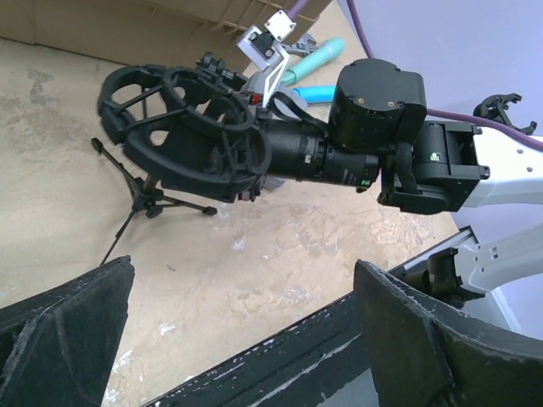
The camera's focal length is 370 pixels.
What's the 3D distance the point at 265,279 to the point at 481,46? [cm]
64.9 centimetres.

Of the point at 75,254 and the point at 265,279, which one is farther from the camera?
The point at 265,279.

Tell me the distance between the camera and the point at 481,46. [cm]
75.0 centimetres.

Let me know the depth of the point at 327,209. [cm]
67.1 centimetres.

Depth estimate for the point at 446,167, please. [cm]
31.9 centimetres.

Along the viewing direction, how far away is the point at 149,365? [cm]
43.3 centimetres.

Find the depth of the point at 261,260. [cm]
56.3 centimetres.

